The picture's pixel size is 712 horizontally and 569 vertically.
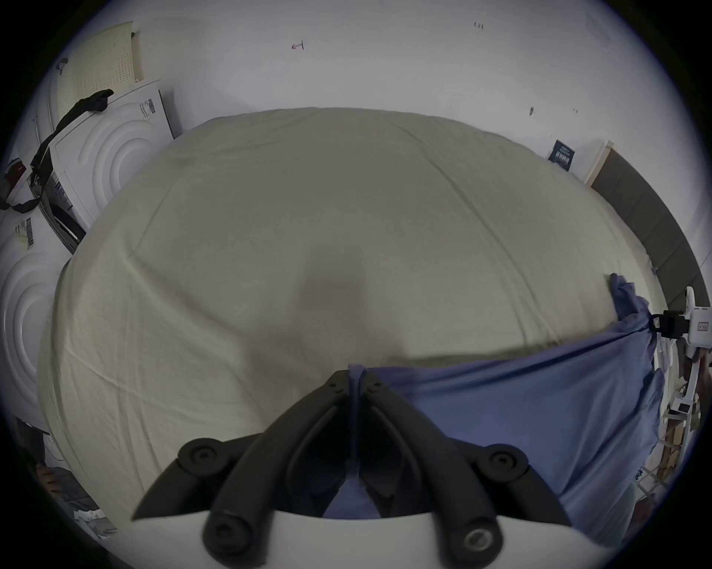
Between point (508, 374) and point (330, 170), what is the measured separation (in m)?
0.294

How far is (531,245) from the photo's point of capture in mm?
200

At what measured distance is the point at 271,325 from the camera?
0.450ft

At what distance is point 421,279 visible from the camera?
0.535 ft

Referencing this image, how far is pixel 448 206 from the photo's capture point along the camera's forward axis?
8.60 inches

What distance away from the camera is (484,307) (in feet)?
0.499

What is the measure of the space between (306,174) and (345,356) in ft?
0.743

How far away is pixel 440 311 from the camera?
0.149m

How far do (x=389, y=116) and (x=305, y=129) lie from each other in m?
0.273

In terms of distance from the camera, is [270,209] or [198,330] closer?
[198,330]

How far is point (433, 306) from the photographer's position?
15.1 cm

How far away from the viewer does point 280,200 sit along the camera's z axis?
20.9cm

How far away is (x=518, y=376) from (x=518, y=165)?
0.530 meters

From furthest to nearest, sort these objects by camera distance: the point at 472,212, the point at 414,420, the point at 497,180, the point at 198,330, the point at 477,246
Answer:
the point at 497,180 > the point at 472,212 > the point at 477,246 > the point at 198,330 > the point at 414,420

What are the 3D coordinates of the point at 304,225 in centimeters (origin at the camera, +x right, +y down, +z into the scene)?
(-4.9, -5.7, 18.9)

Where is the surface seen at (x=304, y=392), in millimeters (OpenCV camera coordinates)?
(-32, 66, 116)

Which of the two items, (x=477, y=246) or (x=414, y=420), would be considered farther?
(x=477, y=246)

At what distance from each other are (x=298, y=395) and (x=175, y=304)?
0.443 ft

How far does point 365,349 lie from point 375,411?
0.061 metres

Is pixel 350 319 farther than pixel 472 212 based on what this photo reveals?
No

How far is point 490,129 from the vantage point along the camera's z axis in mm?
604

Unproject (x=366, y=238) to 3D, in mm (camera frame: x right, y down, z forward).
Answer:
(9, -42, 183)

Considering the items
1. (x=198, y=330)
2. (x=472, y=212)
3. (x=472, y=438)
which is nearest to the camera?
(x=472, y=438)
